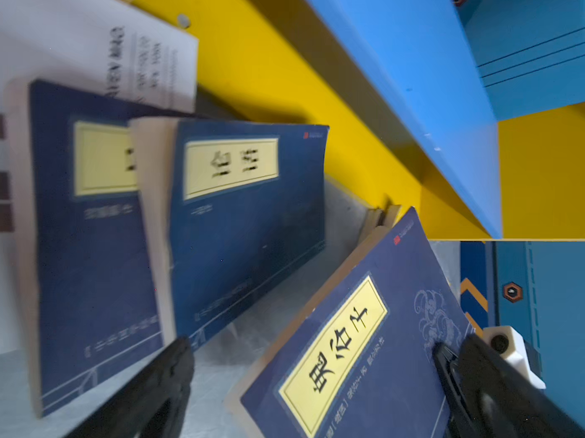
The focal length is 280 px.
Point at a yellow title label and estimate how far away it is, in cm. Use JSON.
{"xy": [102, 142], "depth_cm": 13.6}
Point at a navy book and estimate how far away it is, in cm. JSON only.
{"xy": [342, 385], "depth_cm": 16.4}
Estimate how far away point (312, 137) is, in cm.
26.5
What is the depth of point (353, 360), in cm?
17.3
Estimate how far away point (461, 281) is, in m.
0.782
